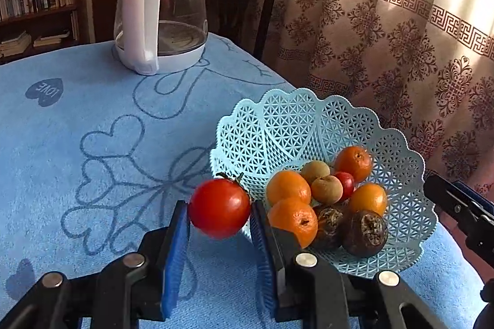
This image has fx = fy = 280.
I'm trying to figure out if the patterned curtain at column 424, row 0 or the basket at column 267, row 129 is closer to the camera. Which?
The basket.
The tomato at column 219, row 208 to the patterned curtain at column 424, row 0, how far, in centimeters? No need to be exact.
Around 81 centimeters.
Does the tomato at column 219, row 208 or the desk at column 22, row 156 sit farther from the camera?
The desk.
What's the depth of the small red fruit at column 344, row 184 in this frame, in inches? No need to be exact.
Around 9 inches.
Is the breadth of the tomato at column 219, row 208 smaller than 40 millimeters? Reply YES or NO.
YES.
